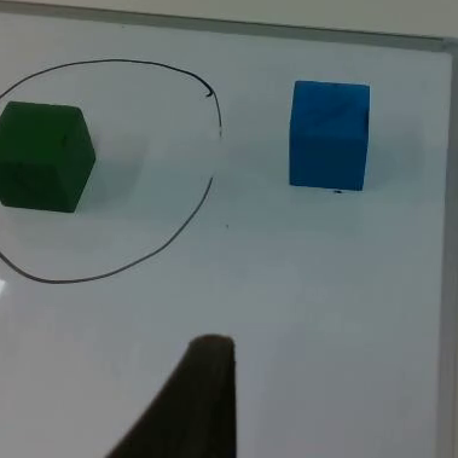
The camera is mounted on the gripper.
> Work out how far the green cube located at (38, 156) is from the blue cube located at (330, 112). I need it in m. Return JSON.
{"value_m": 0.18}
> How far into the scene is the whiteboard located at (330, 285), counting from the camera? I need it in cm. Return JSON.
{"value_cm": 43}
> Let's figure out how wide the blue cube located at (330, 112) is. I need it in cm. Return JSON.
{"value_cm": 5}
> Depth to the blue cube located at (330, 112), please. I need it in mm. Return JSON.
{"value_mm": 455}
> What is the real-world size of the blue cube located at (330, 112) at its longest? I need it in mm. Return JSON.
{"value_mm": 68}
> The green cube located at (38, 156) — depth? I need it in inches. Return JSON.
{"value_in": 17}
